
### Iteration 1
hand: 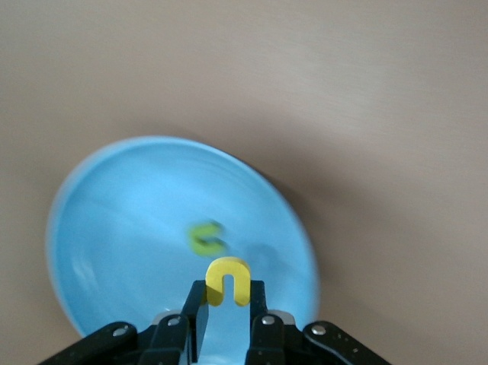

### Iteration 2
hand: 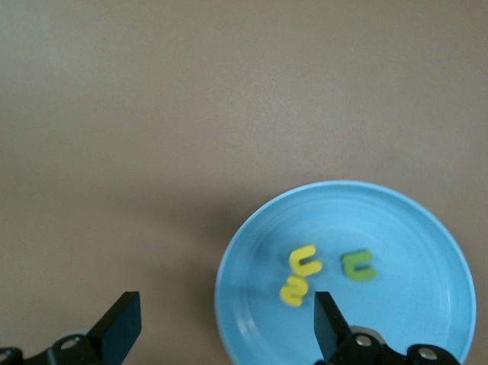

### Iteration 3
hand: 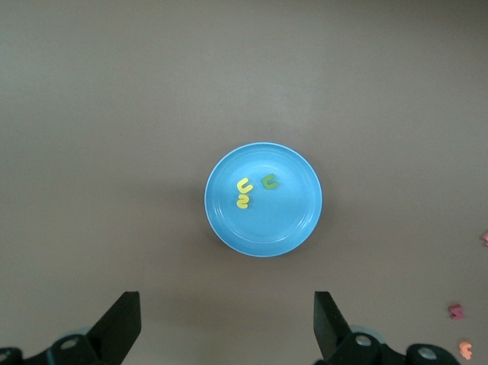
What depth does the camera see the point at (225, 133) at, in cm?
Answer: 50.7 centimetres
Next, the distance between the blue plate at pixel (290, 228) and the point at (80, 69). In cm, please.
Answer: 45.3 centimetres
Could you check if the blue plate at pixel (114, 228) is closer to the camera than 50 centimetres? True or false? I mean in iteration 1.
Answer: True
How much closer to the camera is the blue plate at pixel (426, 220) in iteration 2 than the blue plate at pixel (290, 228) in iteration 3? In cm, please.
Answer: 30.1 centimetres
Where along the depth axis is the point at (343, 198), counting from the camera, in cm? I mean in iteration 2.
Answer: 23.7 centimetres
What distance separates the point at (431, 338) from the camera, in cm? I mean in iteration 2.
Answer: 23.4 centimetres
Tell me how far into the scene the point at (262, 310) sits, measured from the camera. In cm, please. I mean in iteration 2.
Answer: 25.5 centimetres
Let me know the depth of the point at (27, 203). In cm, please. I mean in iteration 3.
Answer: 53.9 centimetres
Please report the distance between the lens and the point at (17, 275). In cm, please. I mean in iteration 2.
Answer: 29.0 centimetres
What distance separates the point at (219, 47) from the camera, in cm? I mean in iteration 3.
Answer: 48.5 centimetres
